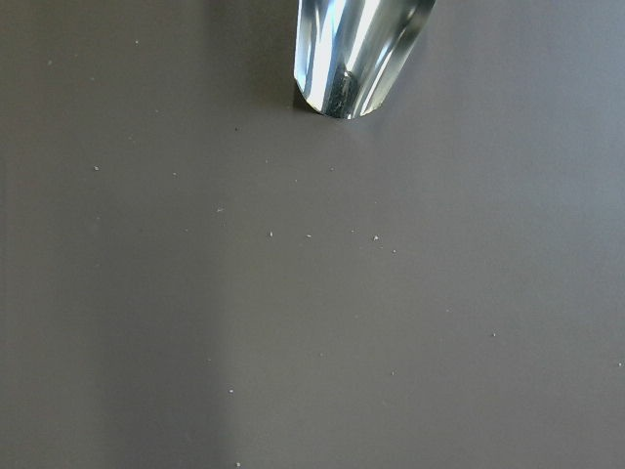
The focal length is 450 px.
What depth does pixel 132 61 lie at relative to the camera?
0.338 m

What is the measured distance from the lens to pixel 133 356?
0.338m

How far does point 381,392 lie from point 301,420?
0.066 m

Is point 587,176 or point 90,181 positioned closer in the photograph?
point 90,181

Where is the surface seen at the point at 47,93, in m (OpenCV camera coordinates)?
(-0.197, -0.104, 0.334)

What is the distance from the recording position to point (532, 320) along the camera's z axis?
0.360 metres

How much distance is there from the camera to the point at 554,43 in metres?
0.361

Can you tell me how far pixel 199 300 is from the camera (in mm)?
342

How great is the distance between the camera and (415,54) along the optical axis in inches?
13.90

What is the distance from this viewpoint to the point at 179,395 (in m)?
0.341

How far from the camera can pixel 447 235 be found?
1.166 feet

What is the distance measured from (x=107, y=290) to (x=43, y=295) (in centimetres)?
4.7

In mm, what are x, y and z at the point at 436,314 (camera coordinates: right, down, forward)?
(96, 64, 355)

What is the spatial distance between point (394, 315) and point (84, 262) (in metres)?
0.237

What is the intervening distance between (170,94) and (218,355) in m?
0.200

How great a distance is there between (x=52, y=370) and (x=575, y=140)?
1.451 feet

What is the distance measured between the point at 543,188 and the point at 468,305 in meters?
0.112

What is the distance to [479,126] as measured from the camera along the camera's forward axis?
1.171ft

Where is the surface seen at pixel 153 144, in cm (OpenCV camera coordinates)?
(-12.0, -6.7, 33.9)
